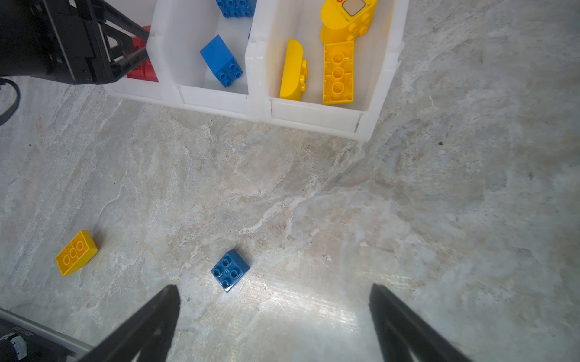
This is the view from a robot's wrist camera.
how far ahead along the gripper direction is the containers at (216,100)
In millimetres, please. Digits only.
194
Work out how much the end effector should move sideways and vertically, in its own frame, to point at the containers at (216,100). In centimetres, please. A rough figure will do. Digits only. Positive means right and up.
-7, 6
